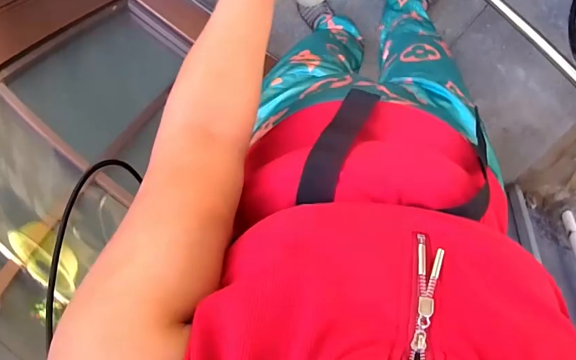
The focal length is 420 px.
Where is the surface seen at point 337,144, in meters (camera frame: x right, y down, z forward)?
(0.043, -0.031, 0.365)

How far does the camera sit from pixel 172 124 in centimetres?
34.8

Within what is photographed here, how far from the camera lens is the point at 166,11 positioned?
4.034 feet

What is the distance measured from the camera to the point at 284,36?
125.3 cm

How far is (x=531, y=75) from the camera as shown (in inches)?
49.23

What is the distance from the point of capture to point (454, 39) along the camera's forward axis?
119.3 centimetres

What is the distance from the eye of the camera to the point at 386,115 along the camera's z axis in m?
0.414

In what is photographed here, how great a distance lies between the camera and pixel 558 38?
109.4cm

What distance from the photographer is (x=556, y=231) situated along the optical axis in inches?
59.70

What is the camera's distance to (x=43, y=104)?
1.433 metres
